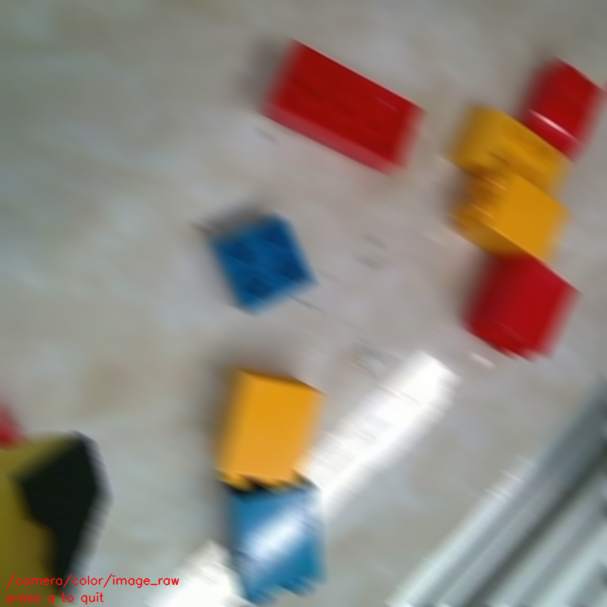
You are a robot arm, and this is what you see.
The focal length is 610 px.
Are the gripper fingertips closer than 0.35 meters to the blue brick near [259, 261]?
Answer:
yes
